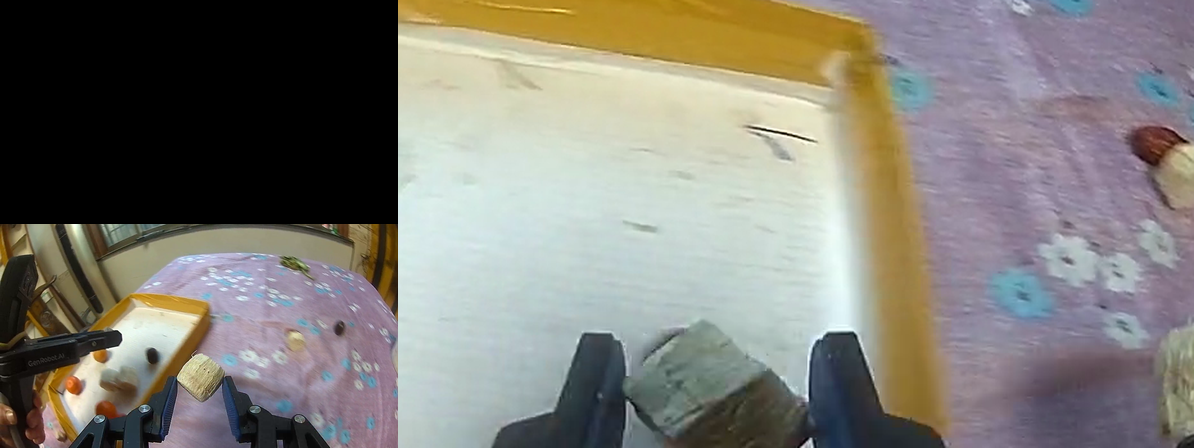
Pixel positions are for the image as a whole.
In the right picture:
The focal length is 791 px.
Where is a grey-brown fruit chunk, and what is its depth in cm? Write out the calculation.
Pixel: (717, 408)
Opposite edges: (668, 447), (764, 363)
Span in the image = sqrt((764 - 668)^2 + (447 - 363)^2) = 128 px
True span ≈ 1.8 cm
Distance from the camera = focal length * true span / span in the image = 791 * 1.8 / 128 = 11.1 cm
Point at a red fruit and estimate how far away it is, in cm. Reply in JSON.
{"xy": [1150, 142], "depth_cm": 30.5}
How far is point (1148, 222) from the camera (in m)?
0.288
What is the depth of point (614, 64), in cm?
27.6
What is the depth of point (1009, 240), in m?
0.269
